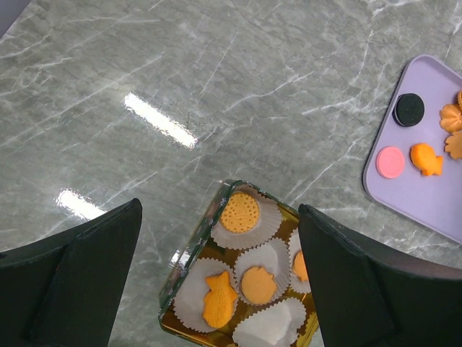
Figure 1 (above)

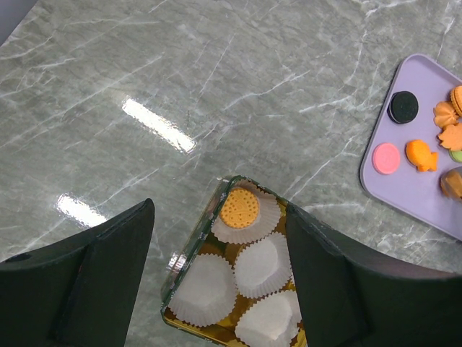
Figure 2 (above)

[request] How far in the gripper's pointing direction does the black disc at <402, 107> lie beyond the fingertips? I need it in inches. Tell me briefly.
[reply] Estimated 9.7 inches.
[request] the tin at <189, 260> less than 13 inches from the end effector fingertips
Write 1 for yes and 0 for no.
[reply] 1
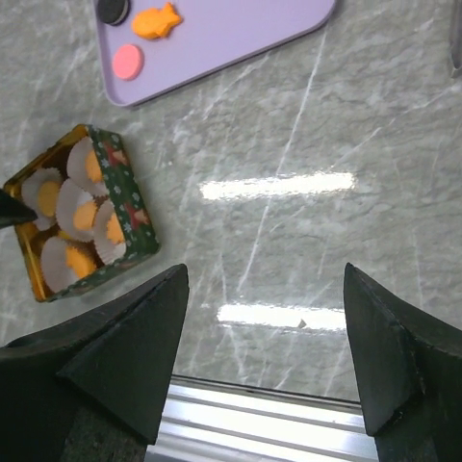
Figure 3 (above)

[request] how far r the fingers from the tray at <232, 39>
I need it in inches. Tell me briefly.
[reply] About 14.1 inches from the tray at <232, 39>.
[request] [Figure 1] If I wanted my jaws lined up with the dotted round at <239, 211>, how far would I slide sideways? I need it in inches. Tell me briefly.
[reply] Around 0.6 inches right.
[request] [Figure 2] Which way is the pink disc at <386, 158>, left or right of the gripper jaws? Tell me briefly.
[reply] Right.
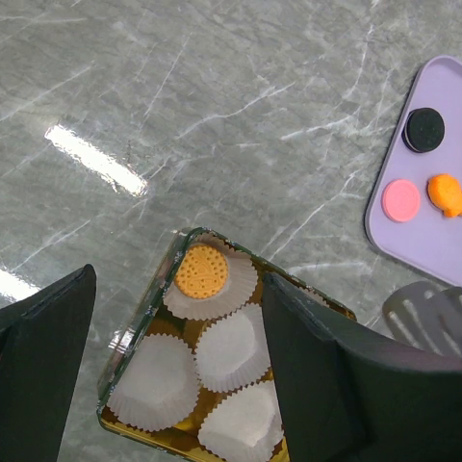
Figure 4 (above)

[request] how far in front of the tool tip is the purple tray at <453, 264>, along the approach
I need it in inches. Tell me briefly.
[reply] 6.3 inches ahead.
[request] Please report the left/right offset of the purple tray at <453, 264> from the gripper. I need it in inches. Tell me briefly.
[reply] About 11.6 inches right.
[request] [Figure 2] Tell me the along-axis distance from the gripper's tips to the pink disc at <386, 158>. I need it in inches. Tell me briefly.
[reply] That'd be 7.6 inches.
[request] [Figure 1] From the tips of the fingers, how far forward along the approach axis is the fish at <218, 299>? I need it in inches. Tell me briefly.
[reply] 0.5 inches forward.
